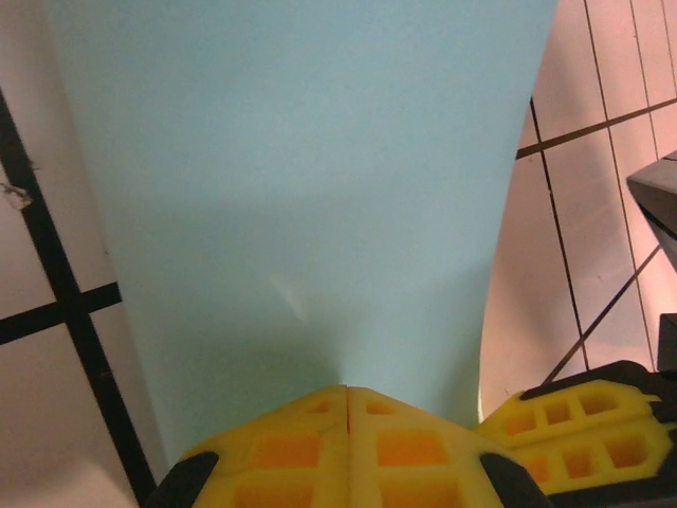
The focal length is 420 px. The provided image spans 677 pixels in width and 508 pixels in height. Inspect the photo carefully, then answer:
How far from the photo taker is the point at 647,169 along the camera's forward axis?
0.114 m

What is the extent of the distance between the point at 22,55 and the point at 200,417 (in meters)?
0.073

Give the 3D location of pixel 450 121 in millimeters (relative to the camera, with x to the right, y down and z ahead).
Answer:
(34, -41, 126)

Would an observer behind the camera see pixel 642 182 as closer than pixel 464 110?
Yes

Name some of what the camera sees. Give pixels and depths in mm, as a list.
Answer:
- paper [307, 180]: 91 mm

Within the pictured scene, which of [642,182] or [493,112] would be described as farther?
[493,112]

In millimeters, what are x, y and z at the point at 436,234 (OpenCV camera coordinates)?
(28, -6, 118)

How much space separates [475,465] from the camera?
61mm

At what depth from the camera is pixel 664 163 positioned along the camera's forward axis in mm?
112

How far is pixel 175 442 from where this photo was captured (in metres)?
0.081

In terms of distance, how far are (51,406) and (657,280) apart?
367 millimetres

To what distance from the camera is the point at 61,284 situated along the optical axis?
0.074m

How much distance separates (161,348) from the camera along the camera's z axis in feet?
0.253

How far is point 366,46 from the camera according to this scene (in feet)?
0.336

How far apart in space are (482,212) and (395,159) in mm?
45

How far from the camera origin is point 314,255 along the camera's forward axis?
0.302ft

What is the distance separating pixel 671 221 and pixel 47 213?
0.464 ft

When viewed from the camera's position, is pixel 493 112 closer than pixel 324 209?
No
